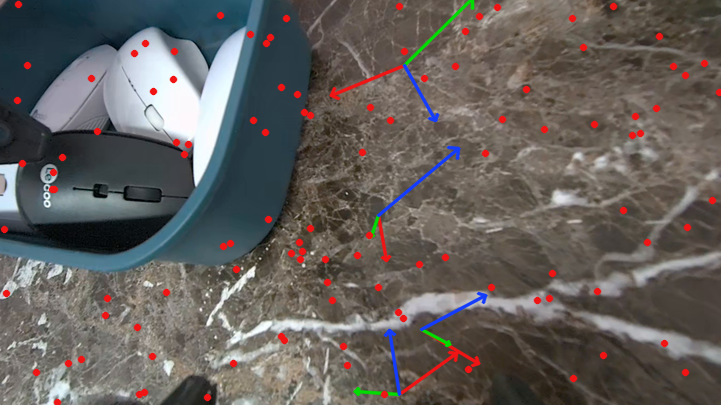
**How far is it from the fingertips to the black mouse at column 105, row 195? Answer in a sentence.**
The fingertips are 15.9 centimetres from the black mouse at column 105, row 195.

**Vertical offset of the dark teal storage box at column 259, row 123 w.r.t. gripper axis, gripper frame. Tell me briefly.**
4.6 centimetres up in the wrist view.

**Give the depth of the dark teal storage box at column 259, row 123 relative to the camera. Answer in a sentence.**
The camera is 14.9 centimetres from the dark teal storage box at column 259, row 123.

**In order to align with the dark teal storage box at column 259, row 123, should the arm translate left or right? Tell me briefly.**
Left, I think.

